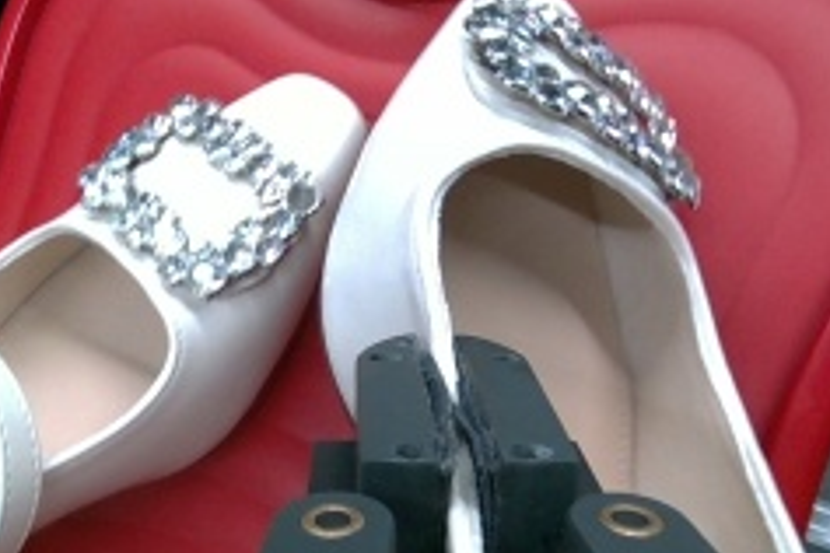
Operator: Check which of the shoe located at (110, 334) and the jewelled buckle located at (208, 267) is farther from the camera.
A) the jewelled buckle
B) the shoe
Robot: B
Operator: The jewelled buckle located at (208, 267) width?
A) 1.8 cm
B) 3.9 cm
Robot: B
